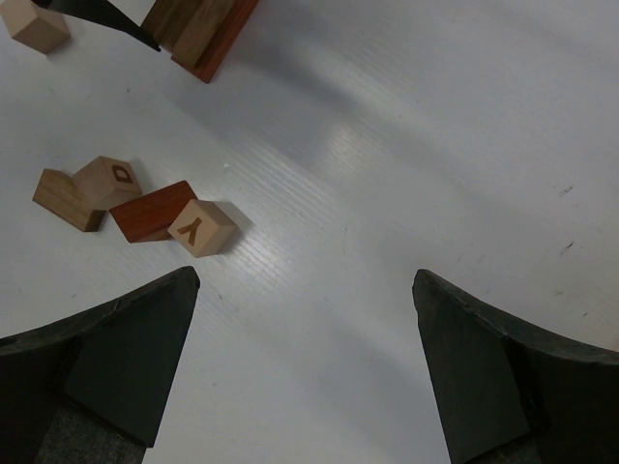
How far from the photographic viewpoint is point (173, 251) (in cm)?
30.0

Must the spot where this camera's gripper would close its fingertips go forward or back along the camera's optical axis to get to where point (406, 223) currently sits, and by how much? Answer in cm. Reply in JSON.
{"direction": "forward", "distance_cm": 11.1}

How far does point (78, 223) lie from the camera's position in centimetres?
30.3

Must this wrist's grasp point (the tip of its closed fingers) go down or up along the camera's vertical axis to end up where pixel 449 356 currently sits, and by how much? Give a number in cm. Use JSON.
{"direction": "down", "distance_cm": 1.8}

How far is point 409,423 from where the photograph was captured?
10.29 inches

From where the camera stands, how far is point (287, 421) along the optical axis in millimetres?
281

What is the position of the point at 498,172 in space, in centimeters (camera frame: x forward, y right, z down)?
(24.7, 11.8, -3.7)

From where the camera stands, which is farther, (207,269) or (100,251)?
(100,251)

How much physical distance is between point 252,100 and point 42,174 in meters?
0.188

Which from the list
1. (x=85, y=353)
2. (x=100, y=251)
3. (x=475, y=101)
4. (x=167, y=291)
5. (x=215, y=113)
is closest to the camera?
(x=85, y=353)

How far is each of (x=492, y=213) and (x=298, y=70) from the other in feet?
0.553

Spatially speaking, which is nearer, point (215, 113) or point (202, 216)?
point (202, 216)

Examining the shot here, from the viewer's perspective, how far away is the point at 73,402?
7.7cm

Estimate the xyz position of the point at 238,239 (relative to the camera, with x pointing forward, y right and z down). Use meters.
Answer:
(0.288, -0.060, 0.007)

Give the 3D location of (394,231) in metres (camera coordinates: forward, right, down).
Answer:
(0.262, 0.053, 0.001)

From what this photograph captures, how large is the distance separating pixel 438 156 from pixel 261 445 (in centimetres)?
24.8

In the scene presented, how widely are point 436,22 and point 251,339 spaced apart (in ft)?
0.851

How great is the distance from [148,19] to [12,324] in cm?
29.1

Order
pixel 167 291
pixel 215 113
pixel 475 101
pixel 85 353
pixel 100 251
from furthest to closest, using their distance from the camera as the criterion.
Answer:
pixel 100 251, pixel 215 113, pixel 475 101, pixel 167 291, pixel 85 353

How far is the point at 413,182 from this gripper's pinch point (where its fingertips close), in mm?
140

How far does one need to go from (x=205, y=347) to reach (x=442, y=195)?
21.0cm

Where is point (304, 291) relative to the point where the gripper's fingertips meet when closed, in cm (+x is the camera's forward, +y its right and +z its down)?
(12.8, -0.4, 2.6)

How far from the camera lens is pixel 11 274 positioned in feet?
1.106

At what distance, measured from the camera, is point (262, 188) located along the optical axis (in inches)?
11.14

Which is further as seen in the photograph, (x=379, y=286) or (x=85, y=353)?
(x=379, y=286)

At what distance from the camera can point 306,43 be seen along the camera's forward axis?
27.4 centimetres

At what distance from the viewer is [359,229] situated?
0.267 meters
